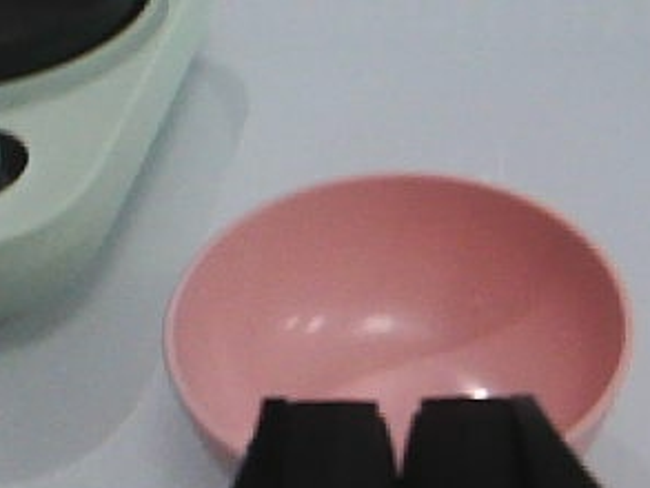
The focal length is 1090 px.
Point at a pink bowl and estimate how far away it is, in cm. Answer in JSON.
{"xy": [398, 289], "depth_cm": 38.7}
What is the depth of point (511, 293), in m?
0.374
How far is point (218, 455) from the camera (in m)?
0.297
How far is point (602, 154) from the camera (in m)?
0.493
